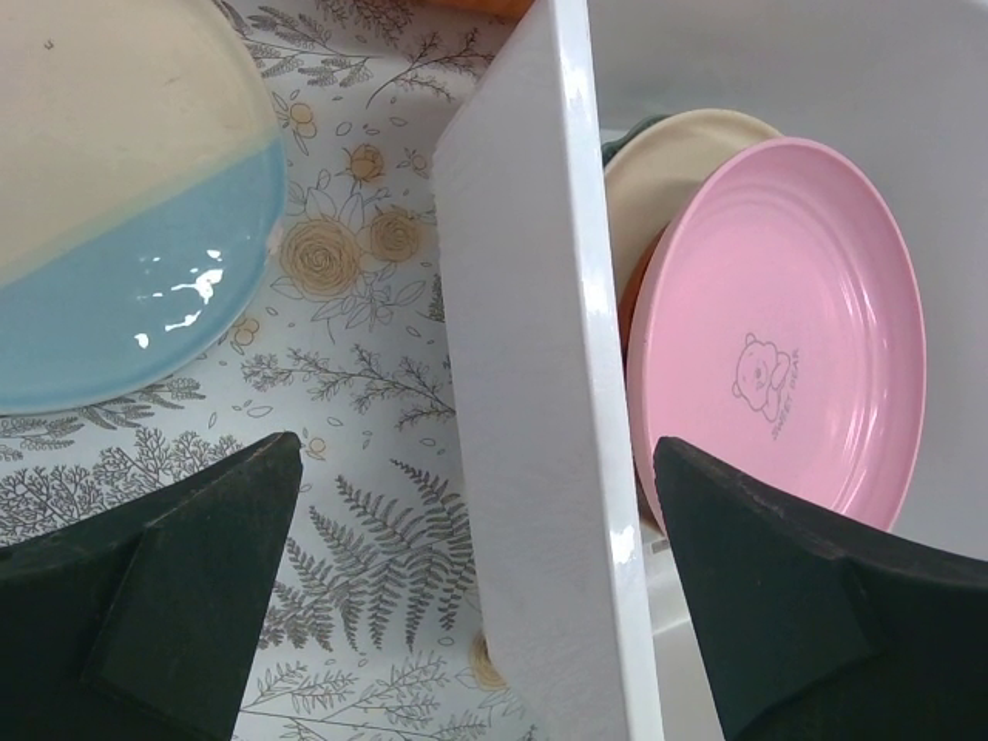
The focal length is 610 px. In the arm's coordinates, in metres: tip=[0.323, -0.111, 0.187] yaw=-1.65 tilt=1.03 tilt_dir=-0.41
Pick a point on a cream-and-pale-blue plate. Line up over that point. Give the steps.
Cream-and-pale-blue plate: at (142, 155)
Spot straight below the gripper: (314, 433)
Offset right in the picture ≈ -0.080 m
Offset up in the picture ≈ 0.123 m
Picture right, in the arm's axes = (cos(yaw), sin(yaw)) = (cos(-1.65), sin(-1.65)) = (-0.079, -0.997)
Picture up, in the arm's axes = (-sin(yaw), cos(yaw)) = (0.997, -0.079)
Move = offset right × picture right + offset up × picture up = -0.080 × (-0.079, -0.997) + 0.123 × (0.997, -0.079) = (0.129, 0.070) m
Goal = tip + move = (0.323, -0.111) + (0.129, 0.070) = (0.452, -0.041) m
Length of the move = √(0.129² + 0.070²) = 0.147 m
Lined up to begin with (within 0.02 m)? 0.147 ≥ 0.02, so no
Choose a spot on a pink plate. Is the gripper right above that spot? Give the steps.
Pink plate: at (777, 354)
Spot straight below the gripper: (314, 433)
Offset right in the picture ≈ 0.169 m
Offset up in the picture ≈ 0.036 m
Picture right, in the arm's axes = (cos(yaw), sin(yaw)) = (cos(-1.65), sin(-1.65)) = (-0.079, -0.997)
Picture up, in the arm's axes = (-sin(yaw), cos(yaw)) = (0.997, -0.079)
Move = offset right × picture right + offset up × picture up = 0.169 × (-0.079, -0.997) + 0.036 × (0.997, -0.079) = (0.023, -0.171) m
Goal = tip + move = (0.323, -0.111) + (0.023, -0.171) = (0.346, -0.282) m
Length of the move = √(0.023² + (-0.171)²) = 0.173 m
Lined up (within 0.02 m)? 0.173 ≥ 0.02, so no
